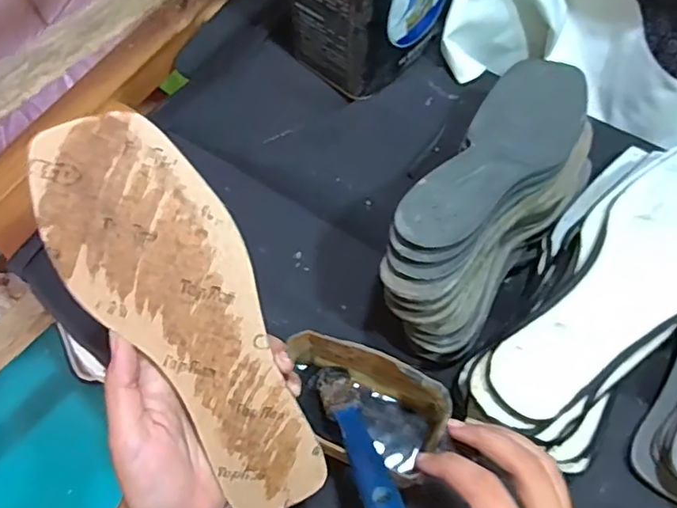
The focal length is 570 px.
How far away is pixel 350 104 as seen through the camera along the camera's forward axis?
23.61 inches

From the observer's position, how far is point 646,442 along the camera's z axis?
434 mm

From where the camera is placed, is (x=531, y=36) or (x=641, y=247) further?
(x=531, y=36)

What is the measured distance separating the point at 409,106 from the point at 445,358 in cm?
27.1

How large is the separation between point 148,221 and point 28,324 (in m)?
0.323

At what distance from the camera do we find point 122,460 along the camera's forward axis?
0.268m

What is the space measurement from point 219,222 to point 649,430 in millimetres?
365

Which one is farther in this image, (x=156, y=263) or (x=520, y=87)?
(x=520, y=87)

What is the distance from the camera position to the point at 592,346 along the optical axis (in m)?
0.404

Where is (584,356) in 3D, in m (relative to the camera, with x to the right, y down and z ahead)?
(0.168, 0.070, 0.400)

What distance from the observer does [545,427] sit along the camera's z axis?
387mm

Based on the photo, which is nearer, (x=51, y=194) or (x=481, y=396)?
(x=51, y=194)

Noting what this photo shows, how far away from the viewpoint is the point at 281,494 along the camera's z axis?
0.323 meters

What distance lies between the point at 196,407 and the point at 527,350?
9.27 inches

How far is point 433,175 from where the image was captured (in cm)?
41.5

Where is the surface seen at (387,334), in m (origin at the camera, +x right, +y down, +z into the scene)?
(0.041, 0.068, 0.480)

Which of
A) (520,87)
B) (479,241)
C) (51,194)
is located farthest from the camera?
(520,87)

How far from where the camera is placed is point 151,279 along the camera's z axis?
276 mm

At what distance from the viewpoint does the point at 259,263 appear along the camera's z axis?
50.6 centimetres

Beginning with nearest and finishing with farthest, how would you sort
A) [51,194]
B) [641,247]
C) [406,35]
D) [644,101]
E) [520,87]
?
[51,194] < [641,247] < [520,87] < [406,35] < [644,101]

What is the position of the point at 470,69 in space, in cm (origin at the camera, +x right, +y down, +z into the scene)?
(13.3, -18.9, 59.5)

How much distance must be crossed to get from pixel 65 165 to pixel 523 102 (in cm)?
38.0

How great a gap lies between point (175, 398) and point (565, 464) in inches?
11.11
